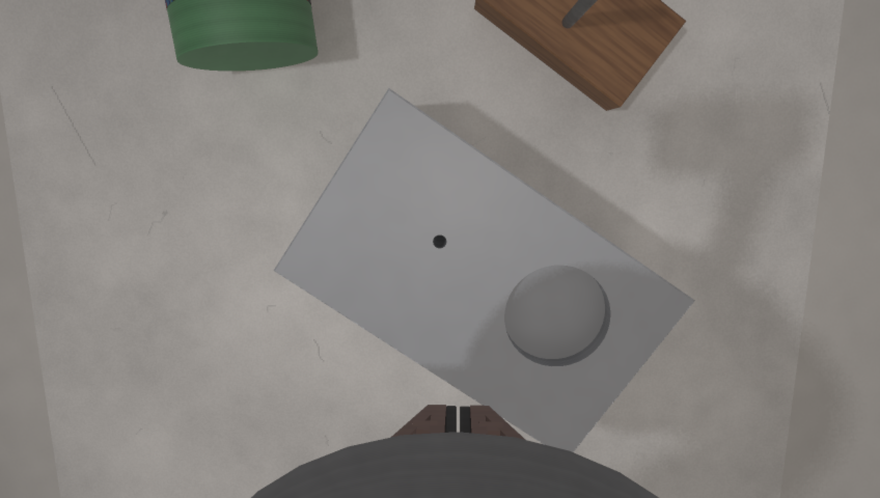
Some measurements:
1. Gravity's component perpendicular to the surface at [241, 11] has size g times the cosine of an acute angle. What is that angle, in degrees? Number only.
18
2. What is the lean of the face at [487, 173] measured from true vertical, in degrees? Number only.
90
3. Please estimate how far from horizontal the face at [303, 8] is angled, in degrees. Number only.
77
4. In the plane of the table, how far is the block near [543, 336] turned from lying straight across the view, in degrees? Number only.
34
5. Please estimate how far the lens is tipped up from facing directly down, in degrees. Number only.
11
